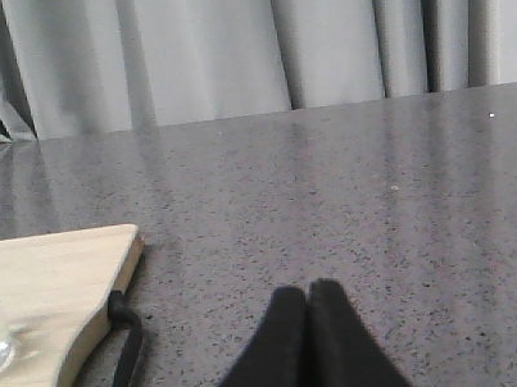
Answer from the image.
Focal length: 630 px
Q1. Should the hand be moved left or right to match up with the black strap located at (122, 383)? Return JSON.
A1. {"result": "left"}

Q2. Quick check: fingertips to the black strap located at (122, 383), along the approach axis, how far (cm)? Return JSON.
A2. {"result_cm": 11.9}

